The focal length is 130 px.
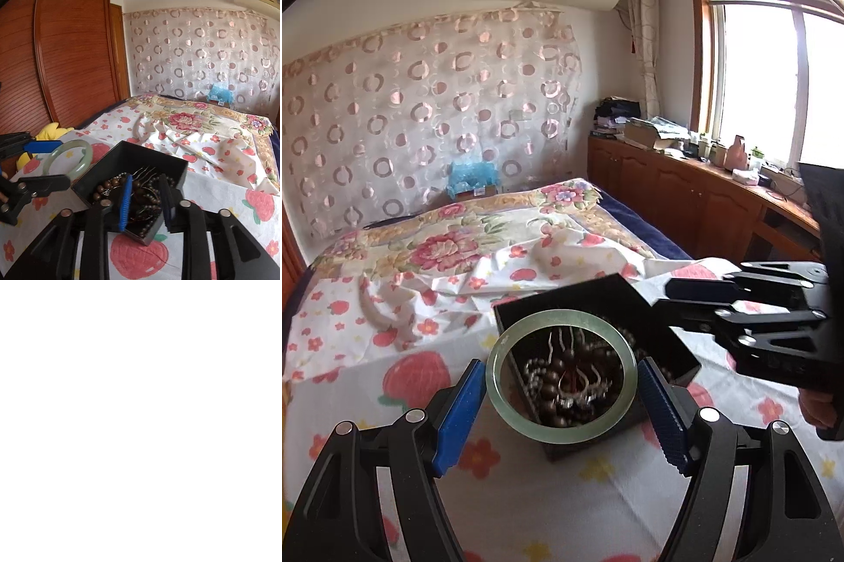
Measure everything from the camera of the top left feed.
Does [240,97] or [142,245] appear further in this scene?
[240,97]

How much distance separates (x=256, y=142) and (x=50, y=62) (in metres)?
1.512

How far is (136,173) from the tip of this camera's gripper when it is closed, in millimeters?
113

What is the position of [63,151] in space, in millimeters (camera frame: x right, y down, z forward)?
(-108, 14, 165)

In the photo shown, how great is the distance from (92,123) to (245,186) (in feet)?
3.001

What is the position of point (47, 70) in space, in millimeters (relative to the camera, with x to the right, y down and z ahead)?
(-618, -463, 631)

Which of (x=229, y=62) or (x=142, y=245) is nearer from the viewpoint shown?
(x=142, y=245)

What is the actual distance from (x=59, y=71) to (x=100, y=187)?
3.001ft

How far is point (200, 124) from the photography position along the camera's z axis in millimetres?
899

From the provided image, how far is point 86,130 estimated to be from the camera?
74.6 cm

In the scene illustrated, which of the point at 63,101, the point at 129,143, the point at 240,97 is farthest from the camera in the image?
the point at 240,97

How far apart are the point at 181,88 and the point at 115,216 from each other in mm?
2041

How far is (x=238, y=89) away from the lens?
1.344m

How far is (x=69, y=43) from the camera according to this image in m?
0.683

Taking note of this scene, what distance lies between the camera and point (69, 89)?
0.845 metres

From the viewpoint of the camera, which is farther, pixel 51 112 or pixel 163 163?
pixel 51 112

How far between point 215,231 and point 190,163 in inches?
22.63

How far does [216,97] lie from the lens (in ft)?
5.010

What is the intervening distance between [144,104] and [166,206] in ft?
3.921

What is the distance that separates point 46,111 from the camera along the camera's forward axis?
2.451 ft

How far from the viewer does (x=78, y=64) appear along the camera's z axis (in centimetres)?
82.8

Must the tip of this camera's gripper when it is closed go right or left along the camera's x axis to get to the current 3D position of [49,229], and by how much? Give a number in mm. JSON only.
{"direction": "left", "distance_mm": 57}

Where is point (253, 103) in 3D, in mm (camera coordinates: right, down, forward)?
(1549, -521, 1270)

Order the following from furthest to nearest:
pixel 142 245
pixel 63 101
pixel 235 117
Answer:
pixel 235 117 > pixel 63 101 > pixel 142 245

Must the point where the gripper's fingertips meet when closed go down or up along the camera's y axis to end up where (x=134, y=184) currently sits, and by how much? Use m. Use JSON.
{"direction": "down", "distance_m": 0.026}

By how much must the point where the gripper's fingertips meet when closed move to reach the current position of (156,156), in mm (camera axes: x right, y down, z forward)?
(19, -16, 83)

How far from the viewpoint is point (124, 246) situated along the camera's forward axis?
5.47 inches
